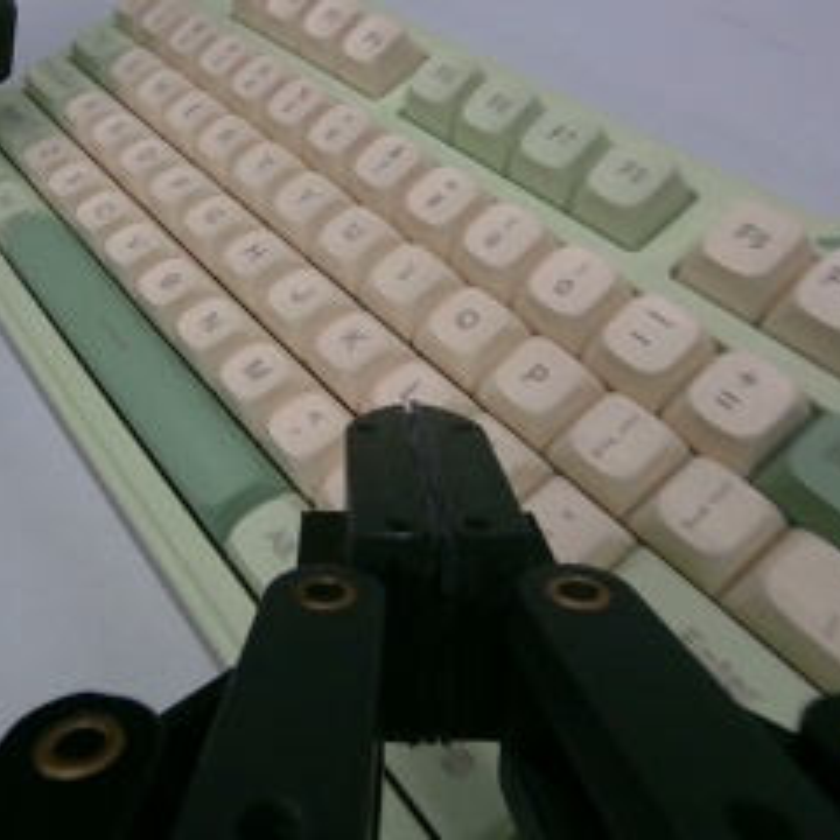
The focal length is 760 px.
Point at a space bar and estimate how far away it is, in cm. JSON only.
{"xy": [215, 467], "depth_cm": 14.9}
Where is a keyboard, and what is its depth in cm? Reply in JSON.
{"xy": [295, 225], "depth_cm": 18.0}
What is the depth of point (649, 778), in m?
0.05
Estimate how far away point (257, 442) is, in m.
0.15
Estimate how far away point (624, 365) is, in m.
0.14
